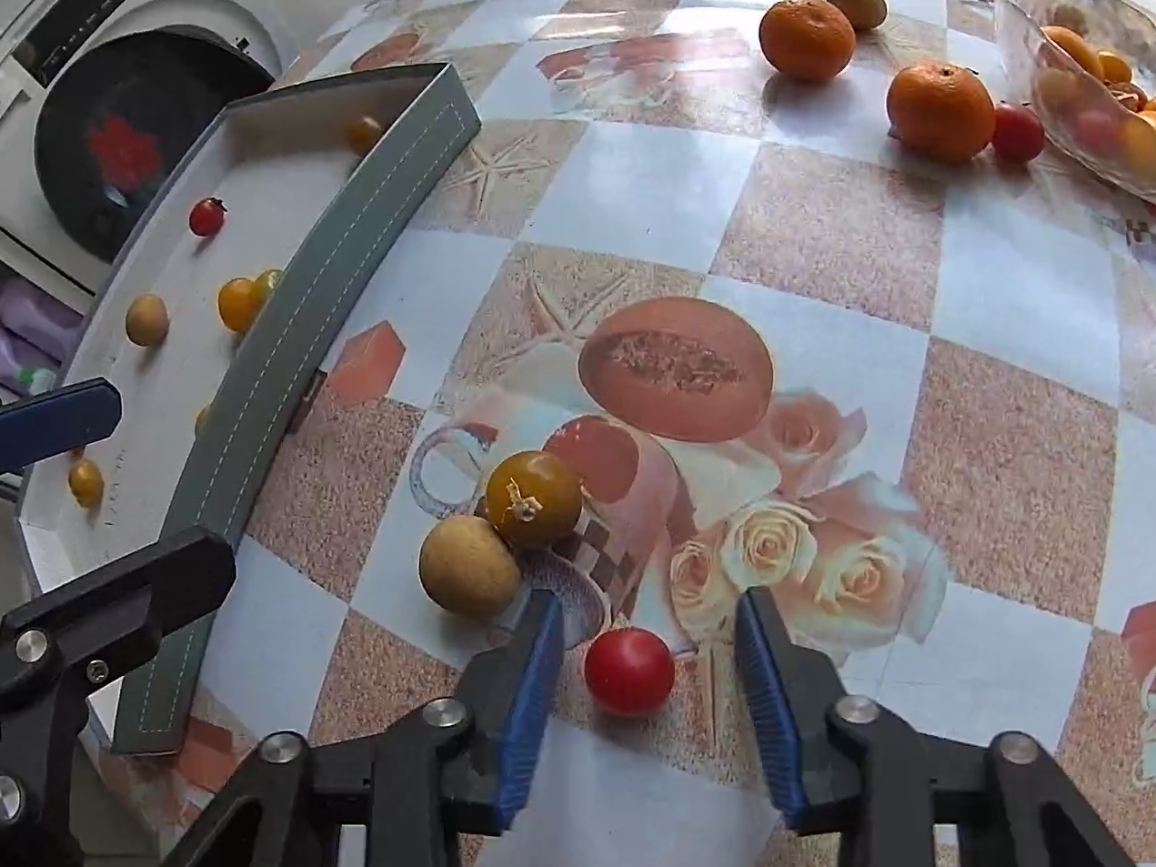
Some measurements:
Query: Ignore everything else; how wide is the red cherry tomato near x=629, y=670 in inches? Tell me briefly.
Result: Close to 0.8 inches.
Query: Please determine how far apart the grey tray near x=297, y=355 and the tan round fruit near x=467, y=566 are. (Unit: inches) Answer in a sentence.
Result: It comes to 4.2 inches.
Query: Given the tan round fruit near x=467, y=566 and the grey tray near x=297, y=355, return the one farther from the camera. Answer in a sentence.
Result: The grey tray lies farther out.
Query: Measure the yellow-brown tomato near x=534, y=498 to the red cherry tomato near x=629, y=670, straight line. (Unit: inches) Tell me briefly.
Result: roughly 1.7 inches
Query: I want to know how far the yellow-brown tomato near x=534, y=498 is from the camera. (Unit: inches) Tell me briefly.
Result: Somewhere near 5.0 inches.
